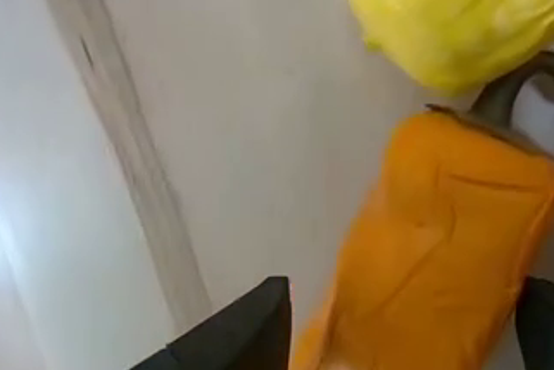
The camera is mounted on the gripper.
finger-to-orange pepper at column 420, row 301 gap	0.5 cm.
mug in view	No.
